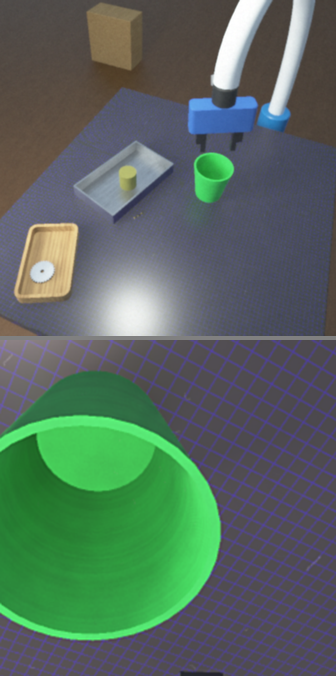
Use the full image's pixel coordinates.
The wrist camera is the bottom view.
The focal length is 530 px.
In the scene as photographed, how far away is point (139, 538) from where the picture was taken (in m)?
0.231

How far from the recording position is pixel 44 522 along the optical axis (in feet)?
0.760

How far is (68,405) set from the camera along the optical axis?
0.168 meters

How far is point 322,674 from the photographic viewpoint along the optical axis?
1.161ft

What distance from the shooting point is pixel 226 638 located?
1.085 feet

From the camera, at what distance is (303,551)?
30.0cm

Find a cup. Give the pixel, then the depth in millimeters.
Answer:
(86, 514), 250 millimeters

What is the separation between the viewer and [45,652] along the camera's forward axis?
1.067ft
